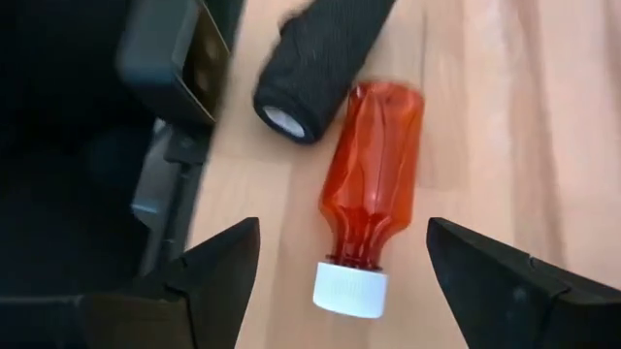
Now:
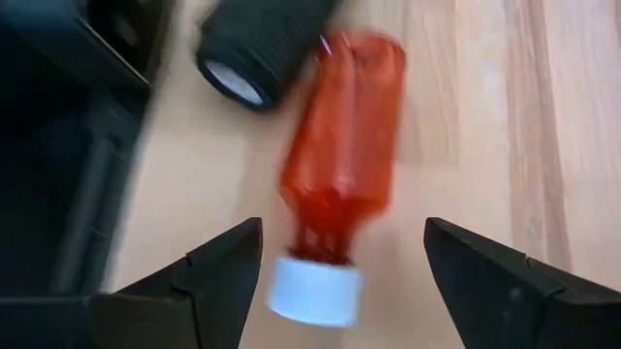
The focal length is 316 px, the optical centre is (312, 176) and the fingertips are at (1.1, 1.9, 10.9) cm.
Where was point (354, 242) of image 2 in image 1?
[380, 250]
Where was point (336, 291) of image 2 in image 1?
[366, 289]
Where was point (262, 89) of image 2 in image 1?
[307, 126]
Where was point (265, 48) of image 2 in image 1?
[309, 94]
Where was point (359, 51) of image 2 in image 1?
[385, 96]
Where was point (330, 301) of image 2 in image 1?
[361, 298]
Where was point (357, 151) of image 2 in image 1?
[383, 177]
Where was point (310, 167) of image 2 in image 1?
[344, 188]
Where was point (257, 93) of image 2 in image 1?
[302, 129]
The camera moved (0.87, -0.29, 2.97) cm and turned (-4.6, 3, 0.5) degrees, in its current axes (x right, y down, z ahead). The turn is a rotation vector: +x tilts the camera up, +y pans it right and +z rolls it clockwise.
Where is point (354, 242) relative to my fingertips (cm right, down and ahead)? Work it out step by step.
In image 1: (380, 250)
Lens distortion: small
Without the rotation = (380, 250) rotated by (4.6, -3, -0.5) degrees = (362, 223)
Shift in y = 223 − 242 = -19 px
Pixels from centre = 223 − 176 = 47 px
Depth = (focal length × move down − pixels from centre × move ahead) / shift = (316 × (-0.29) − 47 × 2.97) / (-19) = (-91.64 − 139.59) / (-19) = -231.23 / (-19) = 12.2 cm
Right of the camera = (x − centre x) × depth / focal length = (354 − 312) × 12.2 / 316 = 1.6 cm
Down from the camera = (y − centre y) × depth / focal length = (242 − 176) × 12.2 / 316 = 2.5 cm
From the fingertips = (right, down, depth) − fingertips = (1.6, 2.5, 12.2) − (1.1, 1.9, 10.9) = (0.5, 0.6, 1.3) cm
Between the fingers? maybe
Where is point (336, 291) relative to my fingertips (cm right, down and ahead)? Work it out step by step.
In image 1: (366, 289)
Lens distortion: small
Without the rotation = (366, 289) rotated by (4.6, -3, -0.5) degrees = (349, 260)
Shift in y = 260 − 291 = -31 px
Pixels from centre = 260 − 176 = 84 px
Depth = (focal length × move down − pixels from centre × move ahead) / shift = (316 × (-0.29) − 84 × 2.97) / (-31) = (-91.64 − 249.48) / (-31) = -341.12 / (-31) = 11.0 cm
Right of the camera = (x − centre x) × depth / focal length = (336 − 312) × 11.0 / 316 = 0.8 cm
Down from the camera = (y − centre y) × depth / focal length = (291 − 176) × 11.0 / 316 = 4.0 cm
From the fingertips = (right, down, depth) − fingertips = (0.8, 4.0, 11.0) − (1.1, 1.9, 10.9) = (-0.3, 2.1, 0.1) cm
Between the fingers? no
